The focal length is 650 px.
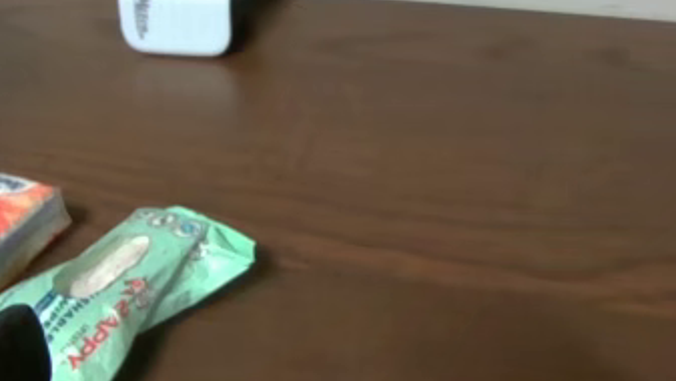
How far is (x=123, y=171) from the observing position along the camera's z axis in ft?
1.290

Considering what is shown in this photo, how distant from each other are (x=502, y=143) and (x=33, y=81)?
339 mm

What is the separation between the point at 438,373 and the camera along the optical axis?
0.280m

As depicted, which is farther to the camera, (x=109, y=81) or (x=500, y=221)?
(x=109, y=81)

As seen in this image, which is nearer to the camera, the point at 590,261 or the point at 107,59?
the point at 590,261

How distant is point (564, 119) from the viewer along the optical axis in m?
0.426

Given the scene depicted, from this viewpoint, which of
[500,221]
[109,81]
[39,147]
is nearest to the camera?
[500,221]

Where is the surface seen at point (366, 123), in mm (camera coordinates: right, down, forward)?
(19, -45, 428)

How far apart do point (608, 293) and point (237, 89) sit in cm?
28.0

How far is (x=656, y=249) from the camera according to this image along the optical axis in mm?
332

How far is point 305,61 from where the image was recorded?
49.5 centimetres

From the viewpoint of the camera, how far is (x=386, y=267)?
0.328 meters

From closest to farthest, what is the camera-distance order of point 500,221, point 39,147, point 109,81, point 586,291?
point 586,291 → point 500,221 → point 39,147 → point 109,81

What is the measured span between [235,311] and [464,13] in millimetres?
366

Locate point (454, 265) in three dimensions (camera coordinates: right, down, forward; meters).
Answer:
(0.058, 0.037, 0.328)

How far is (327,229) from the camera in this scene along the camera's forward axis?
35.0cm

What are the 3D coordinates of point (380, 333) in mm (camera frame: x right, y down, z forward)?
(19, 63, 297)

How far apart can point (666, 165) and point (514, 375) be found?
191 millimetres

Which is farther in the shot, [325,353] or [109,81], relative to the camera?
[109,81]

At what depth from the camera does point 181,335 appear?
299mm

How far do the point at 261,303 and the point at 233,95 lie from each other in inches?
7.63

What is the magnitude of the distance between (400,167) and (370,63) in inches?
5.25

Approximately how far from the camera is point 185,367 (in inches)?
11.26
